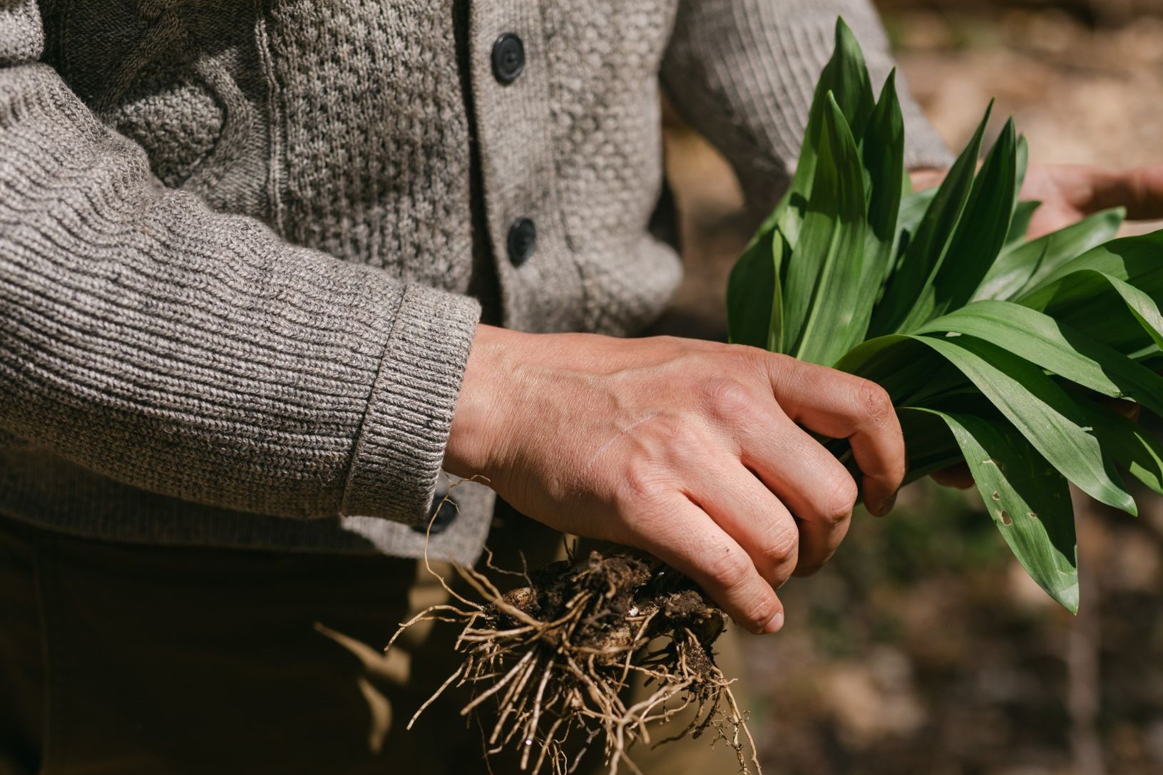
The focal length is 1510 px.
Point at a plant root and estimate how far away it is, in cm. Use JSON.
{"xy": [587, 669], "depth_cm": 49.8}
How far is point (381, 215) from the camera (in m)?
0.50
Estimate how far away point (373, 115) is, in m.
0.48
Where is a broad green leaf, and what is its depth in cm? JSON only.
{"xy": [1072, 359], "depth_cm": 50.8}
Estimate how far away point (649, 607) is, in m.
0.50
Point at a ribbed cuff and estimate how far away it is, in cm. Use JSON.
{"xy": [412, 408], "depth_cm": 44.0}
